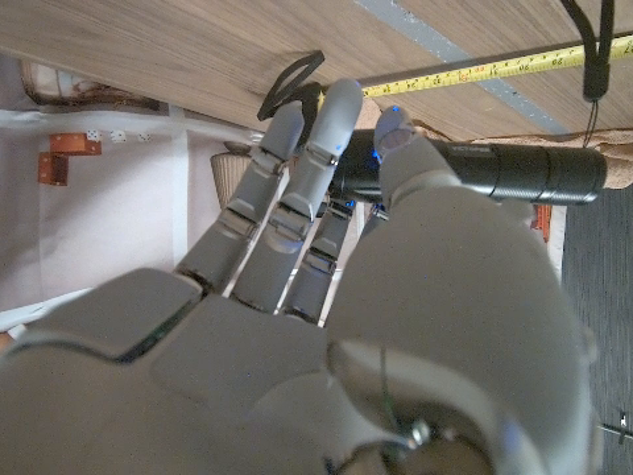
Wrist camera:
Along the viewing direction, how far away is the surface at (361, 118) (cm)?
The surface at (361, 118) sits about 38.1 cm away.
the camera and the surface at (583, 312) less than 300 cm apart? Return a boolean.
true
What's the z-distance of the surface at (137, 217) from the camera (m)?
About 0.370 m from the camera.
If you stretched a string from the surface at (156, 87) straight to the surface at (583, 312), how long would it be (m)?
That's roughly 2.111 m.
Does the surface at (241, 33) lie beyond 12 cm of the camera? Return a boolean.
true
